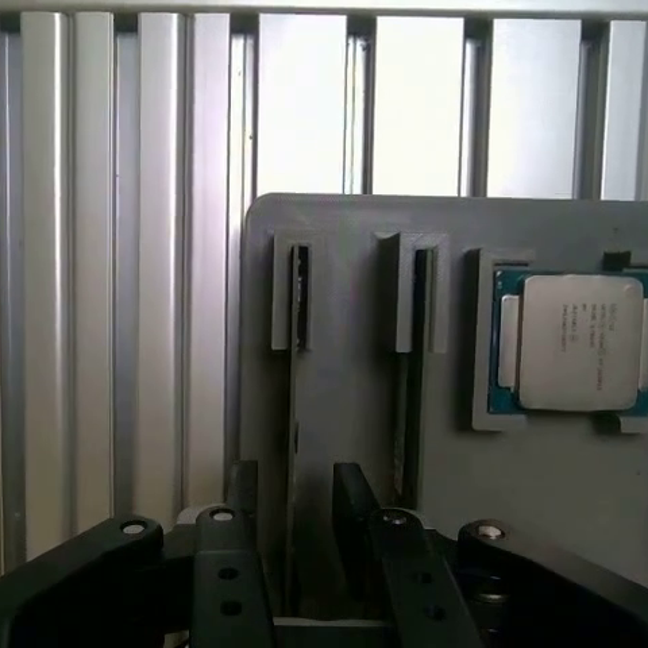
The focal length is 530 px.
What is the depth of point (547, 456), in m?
0.178
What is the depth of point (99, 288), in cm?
18.6
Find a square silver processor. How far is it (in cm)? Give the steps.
Position in the image: (581, 336)
Edges: (577, 410), (584, 275)
Size in pixels = sqrt((584 - 577)^2 + (410 - 275)^2) = 135 px
True size ≈ 4.2 cm
Distance from the camera = focal length * true size / size in pixels = 530 * 4.2 / 135 = 16.5 cm
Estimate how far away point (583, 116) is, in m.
0.183
